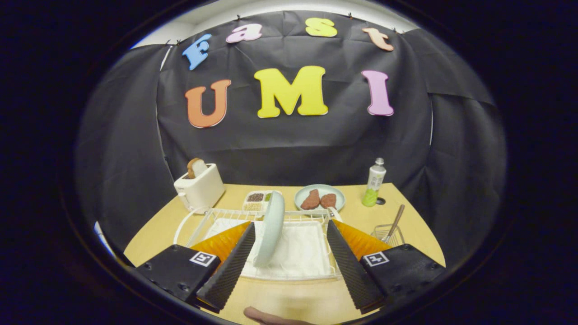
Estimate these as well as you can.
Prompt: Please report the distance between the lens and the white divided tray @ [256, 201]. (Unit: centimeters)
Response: Roughly 54.7 cm

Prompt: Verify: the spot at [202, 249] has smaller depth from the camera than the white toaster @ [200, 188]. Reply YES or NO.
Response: YES

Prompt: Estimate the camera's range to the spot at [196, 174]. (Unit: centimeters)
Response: Roughly 47.0 cm

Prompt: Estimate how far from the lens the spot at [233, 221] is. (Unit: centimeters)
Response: Roughly 44.1 cm

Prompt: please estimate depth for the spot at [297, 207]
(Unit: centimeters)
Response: Roughly 51.3 cm

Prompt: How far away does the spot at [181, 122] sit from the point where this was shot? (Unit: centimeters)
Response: Roughly 64.1 cm

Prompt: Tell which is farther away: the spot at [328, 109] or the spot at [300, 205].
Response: The spot at [328, 109]

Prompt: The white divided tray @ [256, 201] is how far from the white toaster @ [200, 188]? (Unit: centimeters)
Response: Roughly 22.8 cm

